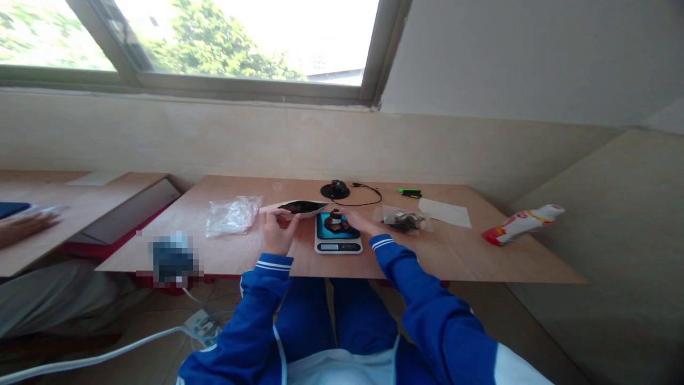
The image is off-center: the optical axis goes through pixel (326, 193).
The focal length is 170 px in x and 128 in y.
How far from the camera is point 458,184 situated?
2.553ft

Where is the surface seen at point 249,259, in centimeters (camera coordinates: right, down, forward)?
(-20.3, 23.1, 45.2)

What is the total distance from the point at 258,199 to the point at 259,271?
393 millimetres

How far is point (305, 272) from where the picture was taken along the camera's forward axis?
42.3cm

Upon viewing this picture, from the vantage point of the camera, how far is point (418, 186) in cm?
76.2

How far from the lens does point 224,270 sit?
16.46 inches

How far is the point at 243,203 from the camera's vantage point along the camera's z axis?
60.0 centimetres

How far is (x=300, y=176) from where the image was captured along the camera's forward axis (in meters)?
0.772

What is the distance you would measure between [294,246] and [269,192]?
0.326 m

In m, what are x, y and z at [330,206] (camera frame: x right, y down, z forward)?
(0.013, 0.063, 0.610)

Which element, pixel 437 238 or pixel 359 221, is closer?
pixel 359 221

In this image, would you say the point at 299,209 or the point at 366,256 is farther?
the point at 299,209

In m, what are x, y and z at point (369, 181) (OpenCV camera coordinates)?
(0.192, -0.076, 0.772)

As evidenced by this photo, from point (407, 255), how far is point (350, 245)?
0.164 metres

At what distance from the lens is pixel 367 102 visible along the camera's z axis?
54.4cm

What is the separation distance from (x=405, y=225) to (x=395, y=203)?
17.7cm

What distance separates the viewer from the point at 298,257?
46.0 centimetres

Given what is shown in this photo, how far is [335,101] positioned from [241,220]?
581 mm

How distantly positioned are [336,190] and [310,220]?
21.2 centimetres

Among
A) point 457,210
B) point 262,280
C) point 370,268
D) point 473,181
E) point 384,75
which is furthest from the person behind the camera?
point 473,181

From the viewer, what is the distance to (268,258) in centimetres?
33.3

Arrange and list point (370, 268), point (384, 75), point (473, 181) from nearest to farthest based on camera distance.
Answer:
1. point (370, 268)
2. point (384, 75)
3. point (473, 181)

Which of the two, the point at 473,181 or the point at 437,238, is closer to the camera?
the point at 437,238
